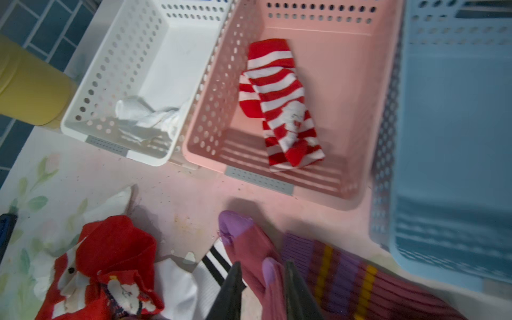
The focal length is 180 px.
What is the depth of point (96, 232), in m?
0.269
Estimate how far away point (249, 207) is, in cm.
27.9
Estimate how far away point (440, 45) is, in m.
0.253
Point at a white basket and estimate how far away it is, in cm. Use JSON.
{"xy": [152, 58], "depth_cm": 36.5}
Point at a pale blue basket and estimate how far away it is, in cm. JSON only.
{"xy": [441, 207], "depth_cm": 22.8}
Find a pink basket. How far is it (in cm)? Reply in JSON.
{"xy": [340, 35], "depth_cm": 31.2}
